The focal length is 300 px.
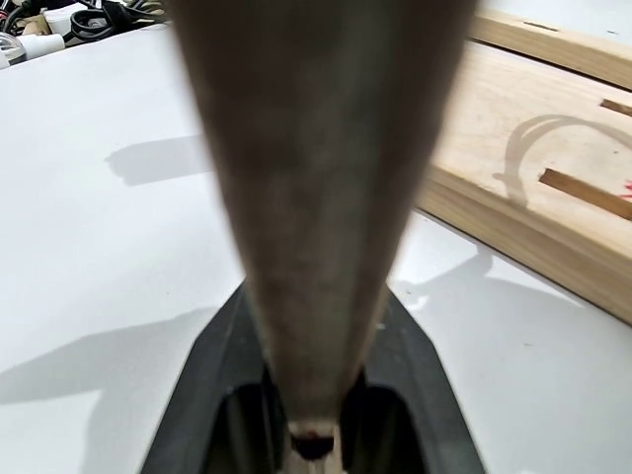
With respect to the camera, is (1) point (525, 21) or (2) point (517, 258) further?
(1) point (525, 21)

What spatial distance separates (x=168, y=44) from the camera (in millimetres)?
327

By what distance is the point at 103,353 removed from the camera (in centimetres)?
11.3

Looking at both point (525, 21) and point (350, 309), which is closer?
point (350, 309)

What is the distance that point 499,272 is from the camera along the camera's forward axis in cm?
12.9

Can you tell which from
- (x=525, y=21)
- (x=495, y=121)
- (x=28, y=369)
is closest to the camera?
(x=28, y=369)

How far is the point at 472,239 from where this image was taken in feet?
0.461

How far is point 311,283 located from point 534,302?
119 millimetres

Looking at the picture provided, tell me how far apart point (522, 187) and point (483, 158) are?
0.022m

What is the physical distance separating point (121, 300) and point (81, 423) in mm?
46

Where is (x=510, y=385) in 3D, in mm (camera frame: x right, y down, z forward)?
(66, 47, 101)

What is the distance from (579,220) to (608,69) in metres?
0.222

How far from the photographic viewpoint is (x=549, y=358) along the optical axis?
0.106 metres

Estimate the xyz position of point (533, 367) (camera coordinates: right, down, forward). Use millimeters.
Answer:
(76, 43, 105)

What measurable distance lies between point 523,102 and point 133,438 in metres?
0.227

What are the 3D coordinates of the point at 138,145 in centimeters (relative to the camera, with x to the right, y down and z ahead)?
(-11.9, -6.7, 20.2)

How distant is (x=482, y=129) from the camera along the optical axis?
150 mm

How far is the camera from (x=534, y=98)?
16.0 cm

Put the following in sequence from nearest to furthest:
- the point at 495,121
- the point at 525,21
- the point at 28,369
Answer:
1. the point at 28,369
2. the point at 495,121
3. the point at 525,21

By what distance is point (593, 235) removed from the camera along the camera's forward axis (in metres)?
0.108

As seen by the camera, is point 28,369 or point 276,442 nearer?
point 276,442

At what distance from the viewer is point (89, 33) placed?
1.087 ft

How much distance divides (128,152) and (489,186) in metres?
0.212
